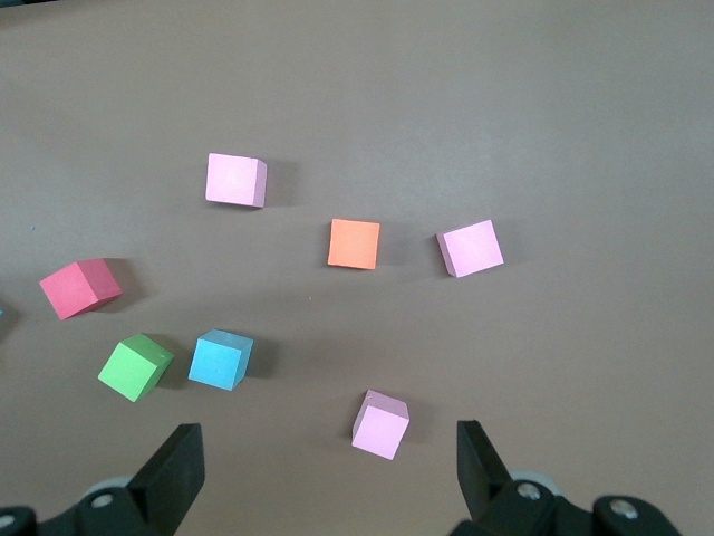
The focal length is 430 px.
- grip width for the pink block at (383,419): 64mm
- estimated width of the green block at (135,367): 70mm
- the orange block at (353,239) - width: 60mm
